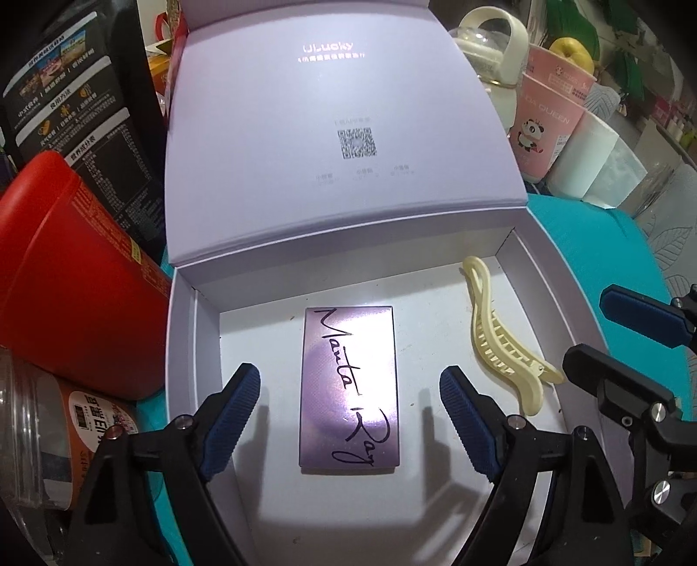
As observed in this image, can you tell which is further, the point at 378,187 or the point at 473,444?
the point at 378,187

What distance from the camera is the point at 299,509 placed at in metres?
0.111

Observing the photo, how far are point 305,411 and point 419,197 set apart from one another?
12.5 cm

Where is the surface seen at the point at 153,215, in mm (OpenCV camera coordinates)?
(-158, -65, 170)

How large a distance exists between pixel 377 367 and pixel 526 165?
0.304 m

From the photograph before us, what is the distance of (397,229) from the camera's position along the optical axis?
13.7 cm

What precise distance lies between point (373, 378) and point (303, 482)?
0.072 metres

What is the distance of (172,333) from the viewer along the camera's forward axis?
0.105 m

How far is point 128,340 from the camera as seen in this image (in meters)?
0.108

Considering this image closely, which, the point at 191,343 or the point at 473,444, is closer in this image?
the point at 473,444

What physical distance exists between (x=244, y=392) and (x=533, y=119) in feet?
1.156

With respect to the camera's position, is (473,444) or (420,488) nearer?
(473,444)

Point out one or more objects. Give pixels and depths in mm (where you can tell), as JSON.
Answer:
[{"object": "purple flat case", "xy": [349, 388], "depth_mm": 129}, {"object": "open lilac box", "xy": [187, 348], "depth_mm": 115}, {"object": "cream hair clip", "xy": [501, 344], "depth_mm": 137}, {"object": "black pouch", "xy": [79, 109]}, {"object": "red canister", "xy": [65, 270]}]

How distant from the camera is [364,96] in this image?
126 millimetres

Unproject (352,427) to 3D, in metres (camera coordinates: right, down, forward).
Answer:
(0.003, 0.065, 0.120)

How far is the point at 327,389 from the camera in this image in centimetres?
12.9

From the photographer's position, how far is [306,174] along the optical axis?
12.4 cm

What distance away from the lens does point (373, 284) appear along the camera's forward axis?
175 millimetres
